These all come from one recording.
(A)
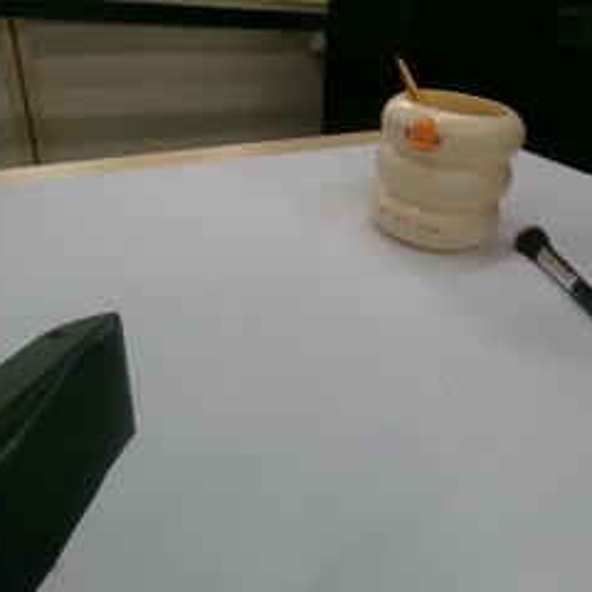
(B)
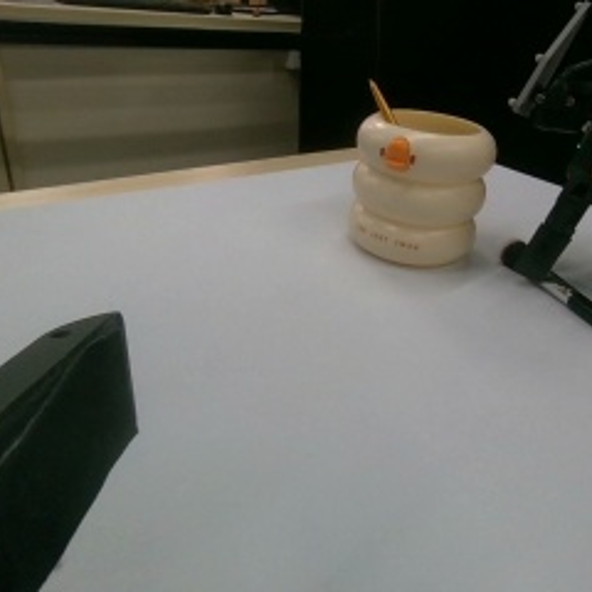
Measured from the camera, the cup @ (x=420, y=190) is 37.1 centimetres away.
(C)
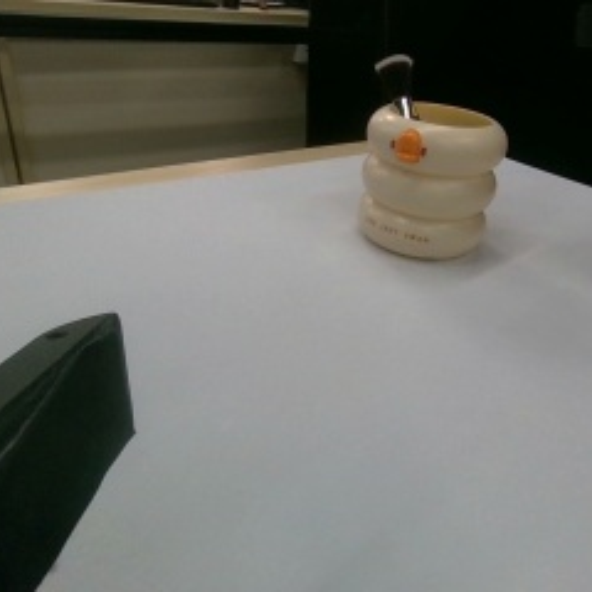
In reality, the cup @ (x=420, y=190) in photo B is 9.6 centimetres wide.
